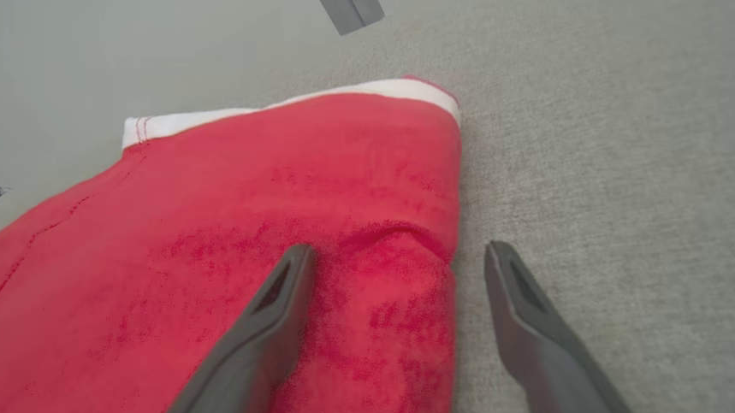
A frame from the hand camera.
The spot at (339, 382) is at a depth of 3.3 in.
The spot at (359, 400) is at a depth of 3.1 in.
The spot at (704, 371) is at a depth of 3.0 in.
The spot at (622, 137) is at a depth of 4.7 in.
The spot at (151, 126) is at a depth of 7.0 in.
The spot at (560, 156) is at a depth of 5.0 in.
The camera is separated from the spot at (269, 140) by 5.1 in.
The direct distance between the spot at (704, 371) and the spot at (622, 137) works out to 2.7 in.
